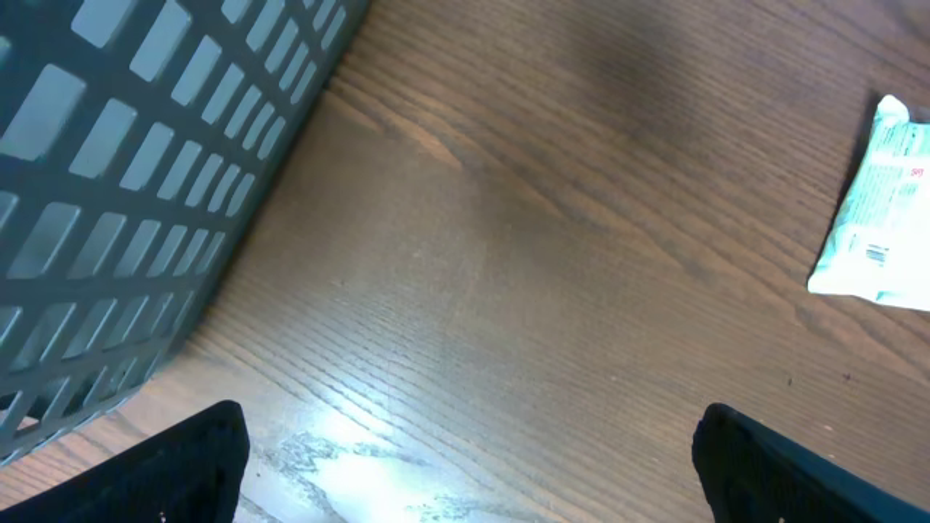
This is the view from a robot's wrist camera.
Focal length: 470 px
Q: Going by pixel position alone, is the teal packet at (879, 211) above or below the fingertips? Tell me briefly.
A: In the image, the teal packet at (879, 211) is above the fingertips.
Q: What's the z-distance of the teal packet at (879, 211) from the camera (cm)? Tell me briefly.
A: About 30.6 centimeters from the camera.
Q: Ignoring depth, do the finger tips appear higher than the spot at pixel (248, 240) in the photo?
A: No.
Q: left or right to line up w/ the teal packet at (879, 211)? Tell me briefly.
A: Right.
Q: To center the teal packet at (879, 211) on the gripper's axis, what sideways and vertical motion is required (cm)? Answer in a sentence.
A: Move the gripper 27.0 centimeters right and 3.2 centimeters down.
